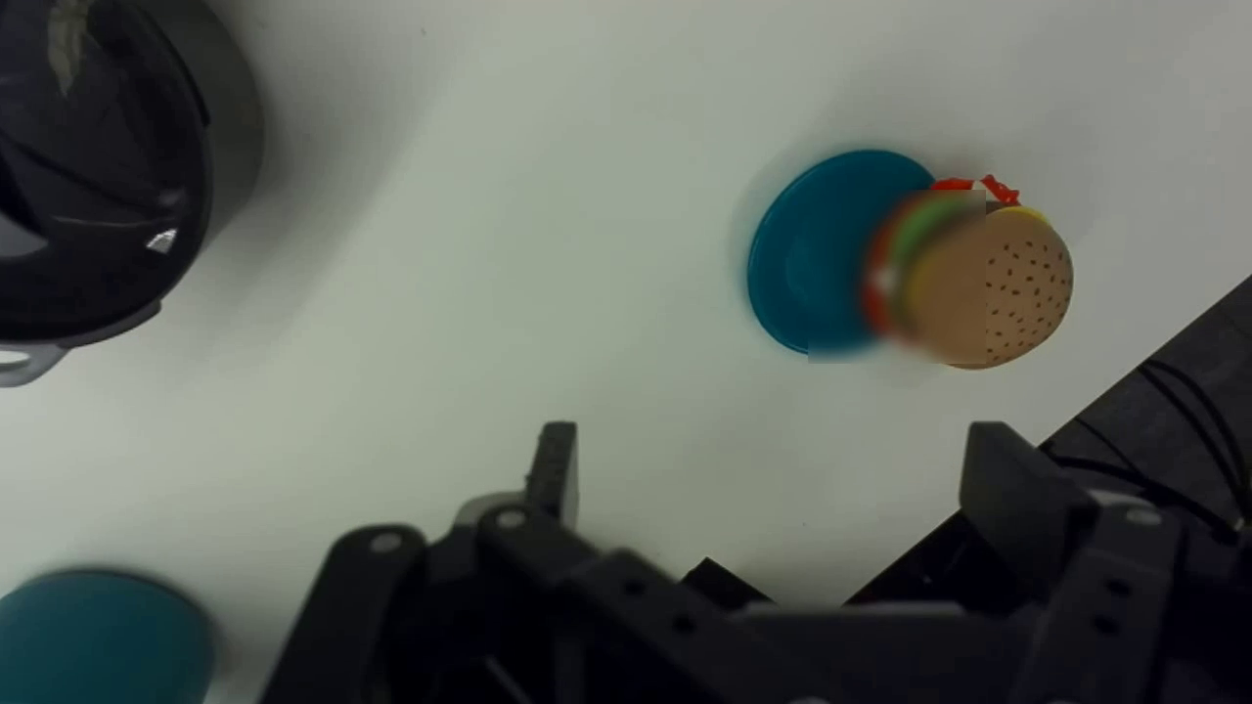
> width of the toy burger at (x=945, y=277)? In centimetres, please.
approx. 7.7 cm
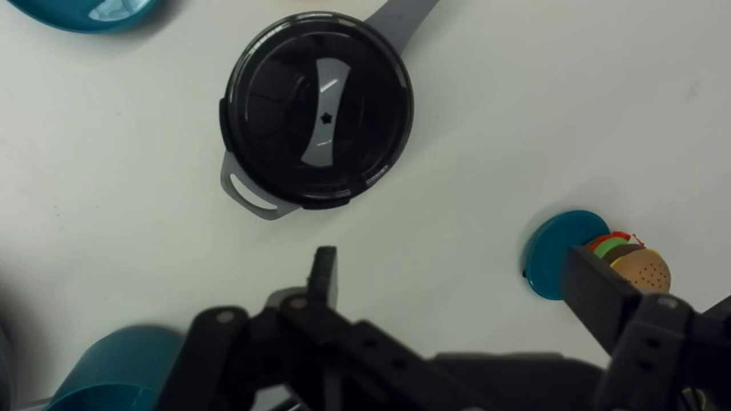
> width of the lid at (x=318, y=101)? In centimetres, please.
approx. 11.1 cm
